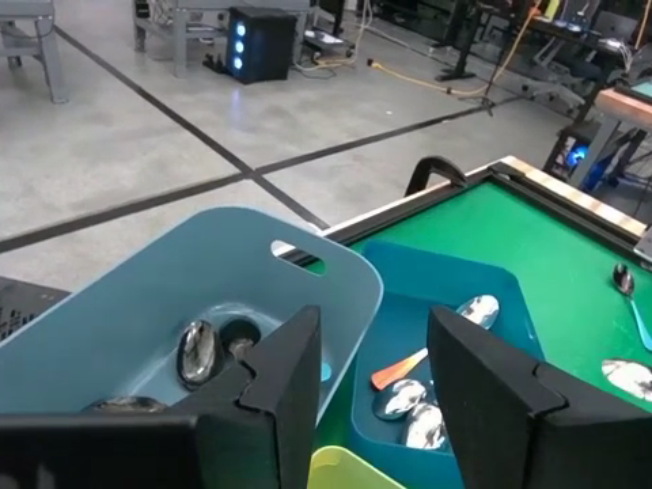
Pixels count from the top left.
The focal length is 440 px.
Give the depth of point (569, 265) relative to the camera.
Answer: Approximately 67.2 centimeters
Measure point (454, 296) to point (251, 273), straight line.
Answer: Approximately 25.7 centimeters
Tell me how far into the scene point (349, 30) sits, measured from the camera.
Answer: Approximately 474.1 centimeters
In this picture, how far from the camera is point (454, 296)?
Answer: Approximately 54.0 centimeters
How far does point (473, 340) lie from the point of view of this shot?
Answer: Approximately 8.4 centimeters
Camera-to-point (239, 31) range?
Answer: Approximately 298.6 centimeters
